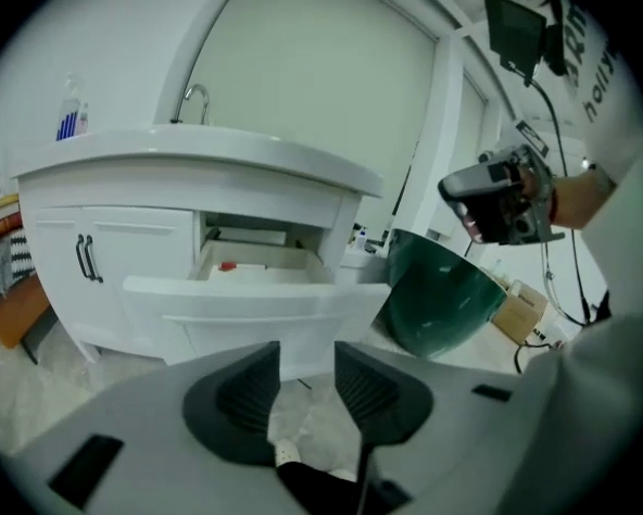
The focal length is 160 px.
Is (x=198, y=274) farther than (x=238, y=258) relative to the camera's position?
No

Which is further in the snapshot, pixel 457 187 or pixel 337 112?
pixel 337 112

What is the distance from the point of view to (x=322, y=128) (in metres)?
0.80

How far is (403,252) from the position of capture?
73.0 centimetres

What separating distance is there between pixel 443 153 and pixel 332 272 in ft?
4.32

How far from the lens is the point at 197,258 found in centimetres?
28.1

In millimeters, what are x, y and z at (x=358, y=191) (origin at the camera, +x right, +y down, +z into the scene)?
(77, -135, 322)

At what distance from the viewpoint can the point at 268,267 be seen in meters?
0.39

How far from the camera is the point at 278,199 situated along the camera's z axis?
0.960ft

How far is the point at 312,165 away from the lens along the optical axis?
0.25 metres

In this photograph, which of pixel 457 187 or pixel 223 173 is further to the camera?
pixel 223 173

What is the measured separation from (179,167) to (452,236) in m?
2.30

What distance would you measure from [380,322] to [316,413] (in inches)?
30.04

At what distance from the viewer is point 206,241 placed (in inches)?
12.12

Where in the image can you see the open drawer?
(252, 303)

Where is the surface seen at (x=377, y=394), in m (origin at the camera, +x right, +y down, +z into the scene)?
(0.026, 0.063, 0.060)

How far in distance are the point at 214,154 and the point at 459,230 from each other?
2241 millimetres

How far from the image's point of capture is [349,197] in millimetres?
338
